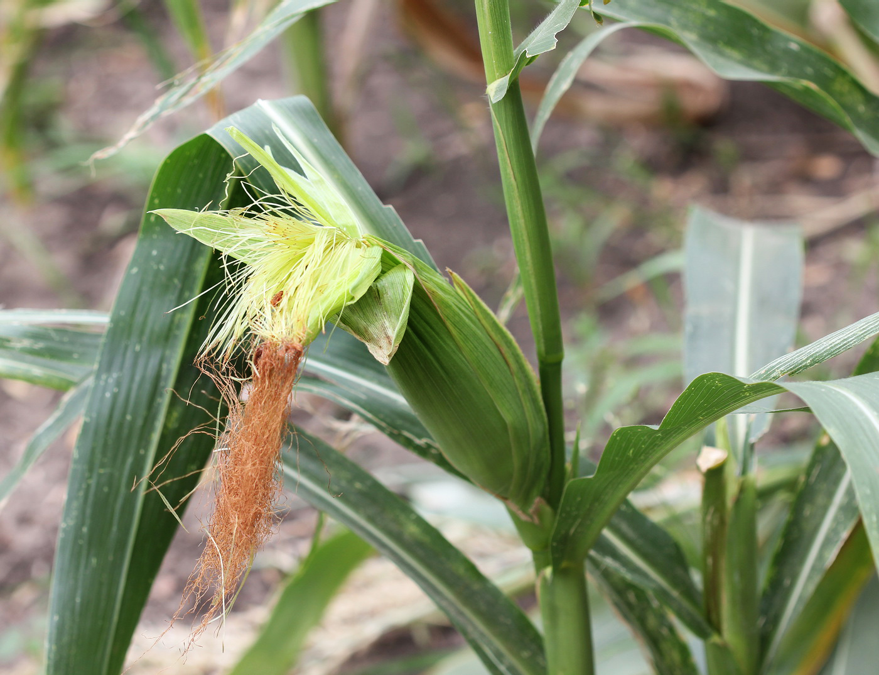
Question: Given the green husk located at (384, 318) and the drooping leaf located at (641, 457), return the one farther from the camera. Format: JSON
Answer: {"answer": "drooping leaf"}

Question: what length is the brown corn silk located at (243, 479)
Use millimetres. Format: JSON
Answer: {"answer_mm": 145}

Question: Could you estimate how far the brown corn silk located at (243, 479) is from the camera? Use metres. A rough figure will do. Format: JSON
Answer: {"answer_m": 0.44}

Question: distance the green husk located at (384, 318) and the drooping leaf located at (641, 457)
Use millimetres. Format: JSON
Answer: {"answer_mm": 163}

